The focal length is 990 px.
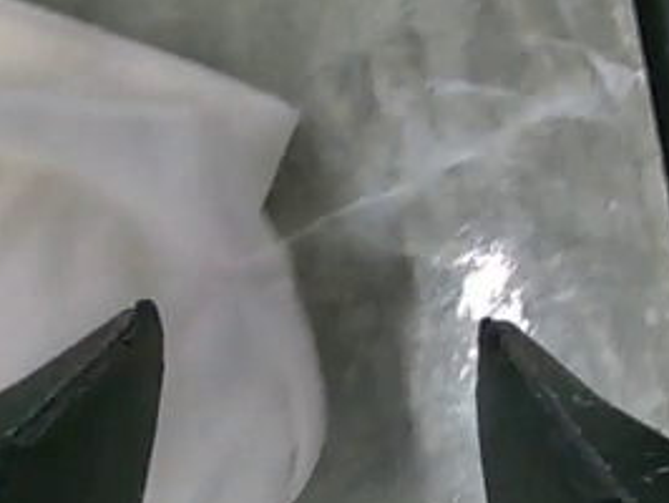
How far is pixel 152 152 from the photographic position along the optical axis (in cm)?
16.2

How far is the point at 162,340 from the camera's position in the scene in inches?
5.77

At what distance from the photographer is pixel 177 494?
0.162 metres

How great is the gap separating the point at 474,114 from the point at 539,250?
0.028 metres

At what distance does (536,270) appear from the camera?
18.4cm

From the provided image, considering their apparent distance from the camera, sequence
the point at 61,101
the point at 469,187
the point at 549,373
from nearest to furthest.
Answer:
the point at 549,373
the point at 61,101
the point at 469,187

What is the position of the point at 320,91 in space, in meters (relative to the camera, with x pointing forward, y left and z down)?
(0.178, 0.002, -0.029)

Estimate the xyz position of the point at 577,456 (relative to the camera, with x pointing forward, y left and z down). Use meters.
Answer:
(0.092, -0.023, 0.019)

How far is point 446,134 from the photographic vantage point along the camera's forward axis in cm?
18.0

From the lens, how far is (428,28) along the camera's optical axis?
0.586ft

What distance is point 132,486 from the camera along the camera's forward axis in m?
0.130

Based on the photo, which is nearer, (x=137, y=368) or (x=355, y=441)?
(x=137, y=368)

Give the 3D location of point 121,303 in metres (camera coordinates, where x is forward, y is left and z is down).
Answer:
(0.161, 0.034, 0.008)

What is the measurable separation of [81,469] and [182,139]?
2.79 inches

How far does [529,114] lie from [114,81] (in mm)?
75

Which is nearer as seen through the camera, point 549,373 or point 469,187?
point 549,373

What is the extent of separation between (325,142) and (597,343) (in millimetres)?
64

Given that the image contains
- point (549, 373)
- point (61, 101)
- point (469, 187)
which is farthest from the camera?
point (469, 187)

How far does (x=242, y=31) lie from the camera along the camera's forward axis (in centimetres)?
17.6

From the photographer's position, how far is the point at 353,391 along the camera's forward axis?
0.183m

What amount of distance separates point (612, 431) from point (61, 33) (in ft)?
0.375

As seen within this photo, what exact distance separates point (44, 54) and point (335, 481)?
0.092 metres
